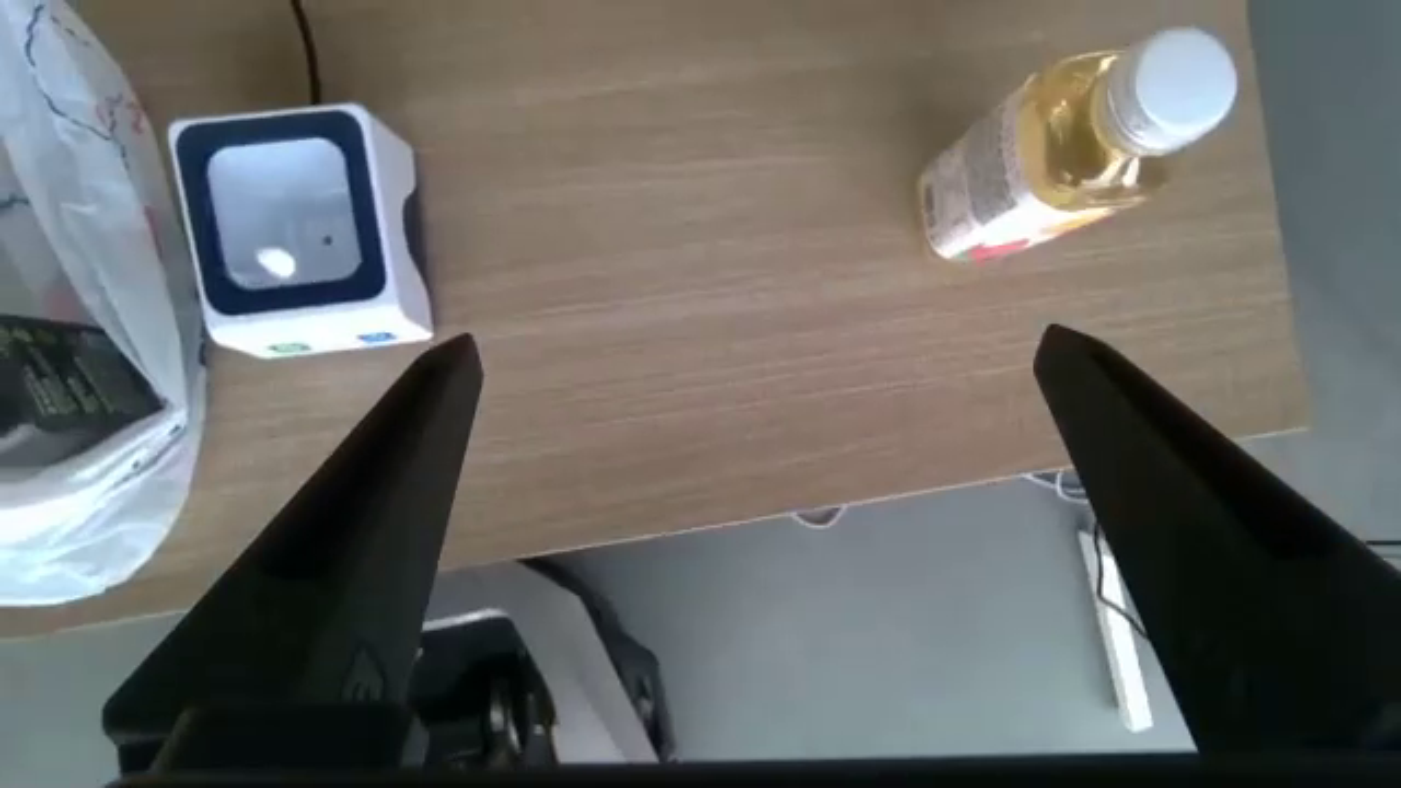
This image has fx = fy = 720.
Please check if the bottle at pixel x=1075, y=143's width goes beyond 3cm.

Yes.

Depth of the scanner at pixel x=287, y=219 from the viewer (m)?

0.337m.

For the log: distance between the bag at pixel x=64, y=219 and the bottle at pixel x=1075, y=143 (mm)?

433mm.

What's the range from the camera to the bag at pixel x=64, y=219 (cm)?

31.9cm.

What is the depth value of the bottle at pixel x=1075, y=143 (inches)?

10.9in.

